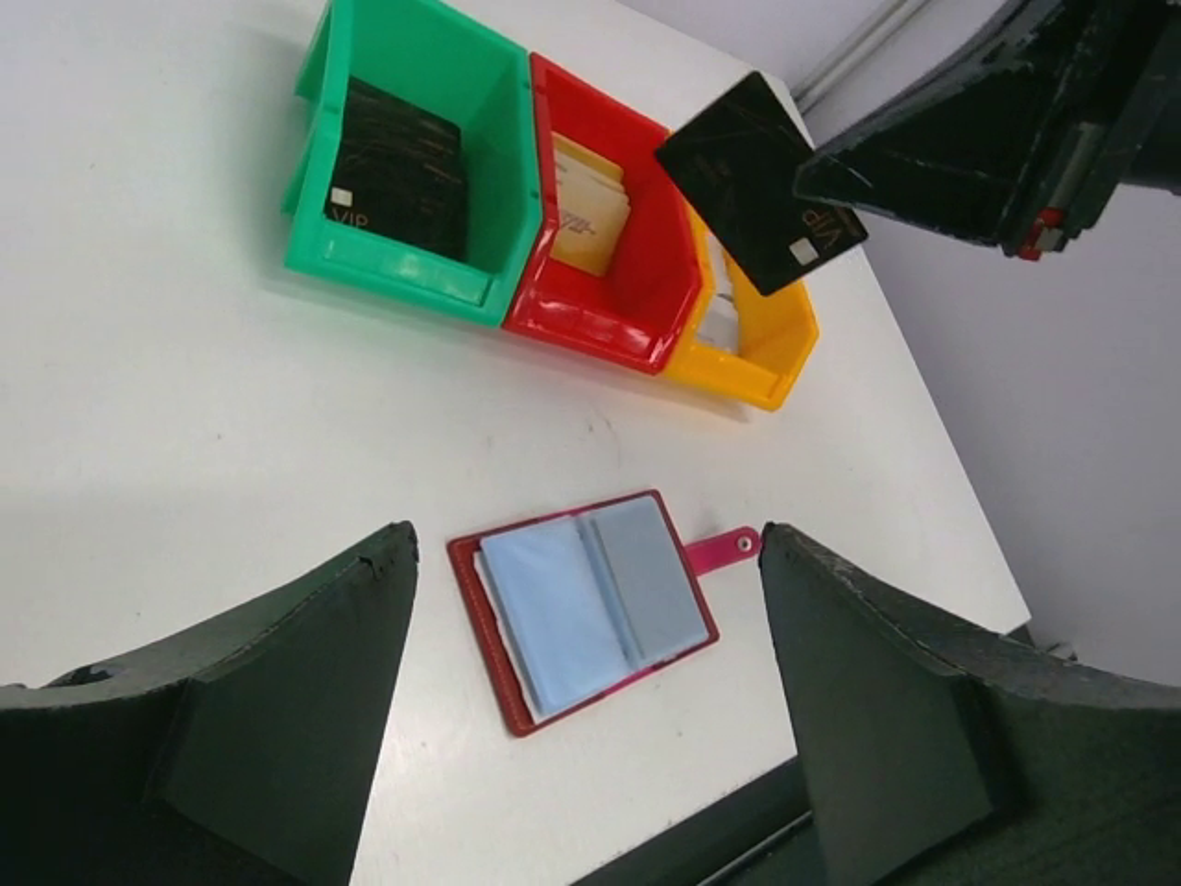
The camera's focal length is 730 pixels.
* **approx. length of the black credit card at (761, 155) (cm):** 8
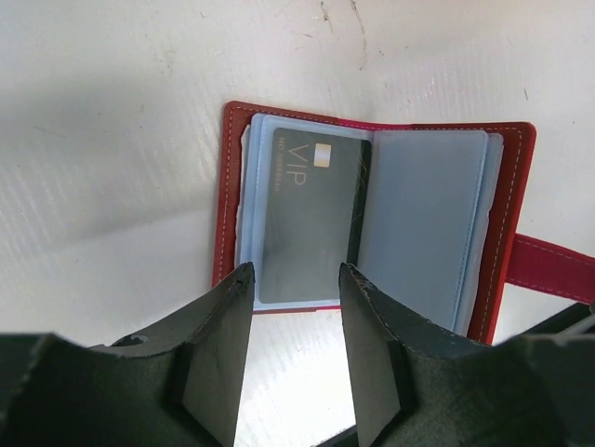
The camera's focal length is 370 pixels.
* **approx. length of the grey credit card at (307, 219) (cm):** 8
